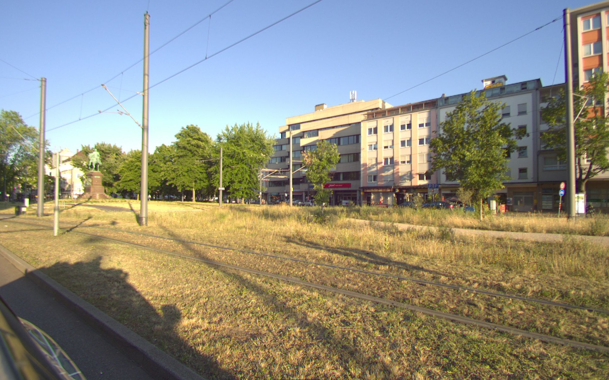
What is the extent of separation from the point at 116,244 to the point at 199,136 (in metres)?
58.6

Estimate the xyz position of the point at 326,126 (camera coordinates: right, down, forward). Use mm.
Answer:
(6620, -15376, 79484)

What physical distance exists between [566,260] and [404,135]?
168 ft

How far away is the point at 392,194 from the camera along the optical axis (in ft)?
187

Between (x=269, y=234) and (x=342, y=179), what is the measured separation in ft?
194

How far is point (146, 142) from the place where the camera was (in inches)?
674

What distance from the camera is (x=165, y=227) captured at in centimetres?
1716

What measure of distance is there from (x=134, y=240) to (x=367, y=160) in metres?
52.9

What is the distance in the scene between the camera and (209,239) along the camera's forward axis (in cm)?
1176

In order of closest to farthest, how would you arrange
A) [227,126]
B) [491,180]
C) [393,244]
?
[393,244] < [491,180] < [227,126]

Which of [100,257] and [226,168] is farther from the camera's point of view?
[226,168]

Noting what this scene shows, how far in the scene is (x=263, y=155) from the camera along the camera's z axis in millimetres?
63081

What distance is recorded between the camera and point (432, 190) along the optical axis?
1690 inches

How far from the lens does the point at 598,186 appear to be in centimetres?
3894

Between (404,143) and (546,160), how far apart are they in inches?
798

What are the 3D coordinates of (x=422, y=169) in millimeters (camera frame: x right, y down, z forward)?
(20685, -3194, 53502)

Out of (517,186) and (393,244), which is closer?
(393,244)

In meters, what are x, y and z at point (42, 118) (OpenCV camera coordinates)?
(-21.09, -5.62, 25.94)

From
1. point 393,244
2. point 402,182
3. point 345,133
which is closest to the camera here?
point 393,244

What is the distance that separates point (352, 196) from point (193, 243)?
6734 cm

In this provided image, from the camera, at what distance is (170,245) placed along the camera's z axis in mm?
10386

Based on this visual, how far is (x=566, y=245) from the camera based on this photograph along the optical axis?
968cm
